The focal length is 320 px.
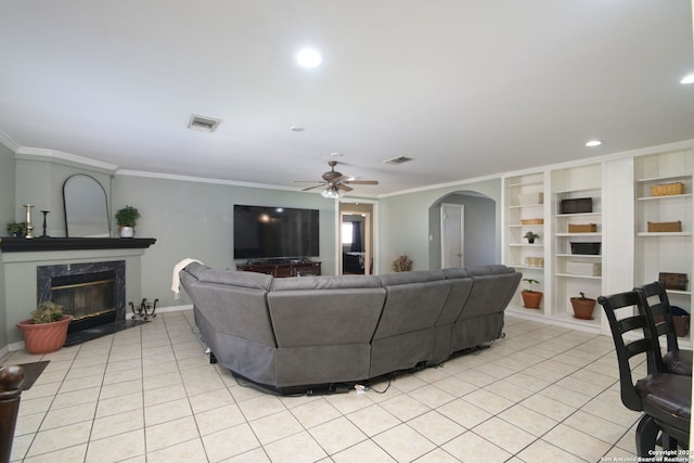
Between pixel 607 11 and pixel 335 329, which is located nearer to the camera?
pixel 607 11

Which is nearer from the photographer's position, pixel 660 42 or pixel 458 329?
pixel 660 42

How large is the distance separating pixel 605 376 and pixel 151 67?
4.53 m

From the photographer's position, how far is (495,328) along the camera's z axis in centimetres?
379

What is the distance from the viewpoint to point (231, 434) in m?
2.16

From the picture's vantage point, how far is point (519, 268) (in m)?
5.53

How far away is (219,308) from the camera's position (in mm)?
2732

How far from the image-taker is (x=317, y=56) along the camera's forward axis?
2.01 meters

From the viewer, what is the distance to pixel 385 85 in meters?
2.38

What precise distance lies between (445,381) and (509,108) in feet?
8.13

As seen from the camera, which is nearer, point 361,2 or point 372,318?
point 361,2

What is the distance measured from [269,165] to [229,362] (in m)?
2.95

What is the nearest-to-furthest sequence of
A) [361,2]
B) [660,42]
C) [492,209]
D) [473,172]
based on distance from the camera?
[361,2], [660,42], [473,172], [492,209]

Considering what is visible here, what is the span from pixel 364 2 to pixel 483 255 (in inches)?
300

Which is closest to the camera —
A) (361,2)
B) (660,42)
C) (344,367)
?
(361,2)

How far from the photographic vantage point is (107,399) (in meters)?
2.62

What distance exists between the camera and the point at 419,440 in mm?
2088

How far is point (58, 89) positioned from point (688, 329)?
673 cm

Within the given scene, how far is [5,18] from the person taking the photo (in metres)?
1.66

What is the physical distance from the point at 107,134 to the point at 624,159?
6.25m

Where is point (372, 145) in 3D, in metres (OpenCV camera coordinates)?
(0.31, -1.03, 3.90)

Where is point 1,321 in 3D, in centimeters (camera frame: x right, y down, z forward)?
(-385, 100, 362)

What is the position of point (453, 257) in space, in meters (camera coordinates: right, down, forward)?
(2.48, 0.60, 7.54)
